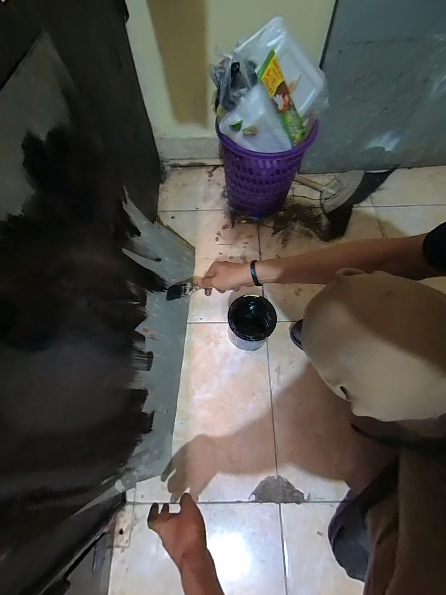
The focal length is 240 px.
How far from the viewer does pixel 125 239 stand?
527 mm

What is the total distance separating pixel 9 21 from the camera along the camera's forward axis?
26.6 centimetres

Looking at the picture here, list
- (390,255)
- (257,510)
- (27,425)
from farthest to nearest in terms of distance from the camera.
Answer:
1. (27,425)
2. (257,510)
3. (390,255)

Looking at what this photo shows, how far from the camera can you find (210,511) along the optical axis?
0.508 meters

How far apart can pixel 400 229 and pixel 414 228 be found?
4.9 cm

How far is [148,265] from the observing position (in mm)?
590

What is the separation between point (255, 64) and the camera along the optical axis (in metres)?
0.462

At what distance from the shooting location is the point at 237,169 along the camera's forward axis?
2.081 feet

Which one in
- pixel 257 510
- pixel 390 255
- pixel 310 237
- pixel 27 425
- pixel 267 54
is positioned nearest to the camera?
pixel 390 255

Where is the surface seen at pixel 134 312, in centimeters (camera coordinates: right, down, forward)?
(-19.3, 3.3, 52.1)

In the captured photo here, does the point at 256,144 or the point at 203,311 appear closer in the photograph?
the point at 256,144

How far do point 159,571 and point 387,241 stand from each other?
2.449ft

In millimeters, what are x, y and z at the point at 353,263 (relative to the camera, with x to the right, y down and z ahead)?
(229, -61, 415)

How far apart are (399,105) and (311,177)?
286 millimetres

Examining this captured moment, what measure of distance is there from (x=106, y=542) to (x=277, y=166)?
0.911 metres

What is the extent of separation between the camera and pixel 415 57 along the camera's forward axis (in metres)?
0.588

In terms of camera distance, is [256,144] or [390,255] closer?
[390,255]

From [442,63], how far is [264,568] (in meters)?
1.239

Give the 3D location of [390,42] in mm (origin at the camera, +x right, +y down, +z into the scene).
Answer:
(403, -615, 562)

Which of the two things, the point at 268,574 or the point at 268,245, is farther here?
the point at 268,245

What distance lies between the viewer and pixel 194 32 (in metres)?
0.649

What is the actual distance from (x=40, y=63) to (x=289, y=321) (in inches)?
25.81

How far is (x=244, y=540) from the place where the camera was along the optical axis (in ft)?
1.595
